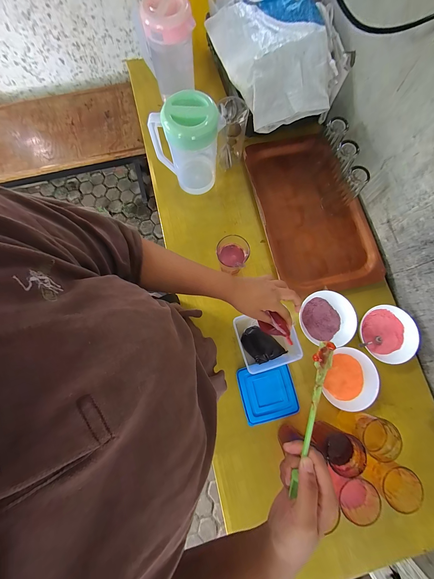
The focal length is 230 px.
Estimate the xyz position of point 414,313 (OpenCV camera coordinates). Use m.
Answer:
(0.525, 0.063, 0.604)

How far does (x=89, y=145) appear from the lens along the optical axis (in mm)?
1050

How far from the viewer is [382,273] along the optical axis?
0.643 m

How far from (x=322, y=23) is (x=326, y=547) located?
4.195 feet

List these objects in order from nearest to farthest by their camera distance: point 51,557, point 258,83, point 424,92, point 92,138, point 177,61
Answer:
point 51,557 → point 424,92 → point 258,83 → point 177,61 → point 92,138

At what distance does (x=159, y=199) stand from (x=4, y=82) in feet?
3.765

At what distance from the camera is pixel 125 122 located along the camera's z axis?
1070 mm

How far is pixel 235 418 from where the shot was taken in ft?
1.948

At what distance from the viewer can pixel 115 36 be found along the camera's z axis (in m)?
1.010

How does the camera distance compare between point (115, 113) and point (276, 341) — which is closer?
point (276, 341)

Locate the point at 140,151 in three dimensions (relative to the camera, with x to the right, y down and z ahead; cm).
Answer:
(-35.6, -64.2, 105.5)

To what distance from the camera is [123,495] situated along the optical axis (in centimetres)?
16.3

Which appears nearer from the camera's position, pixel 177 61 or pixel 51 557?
pixel 51 557

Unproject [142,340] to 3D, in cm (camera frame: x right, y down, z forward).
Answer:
(-7.1, 4.8, 21.5)

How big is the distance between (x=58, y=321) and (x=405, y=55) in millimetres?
785

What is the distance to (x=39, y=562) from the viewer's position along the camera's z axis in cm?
12.3

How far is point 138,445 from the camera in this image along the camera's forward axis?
0.178 metres

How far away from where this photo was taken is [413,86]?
48.0 cm

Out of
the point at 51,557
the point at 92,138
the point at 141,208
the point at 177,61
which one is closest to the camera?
the point at 51,557

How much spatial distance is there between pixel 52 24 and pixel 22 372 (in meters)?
1.485

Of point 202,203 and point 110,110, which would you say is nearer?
point 202,203

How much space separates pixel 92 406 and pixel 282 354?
1.686 feet

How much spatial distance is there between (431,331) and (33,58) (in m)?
1.820
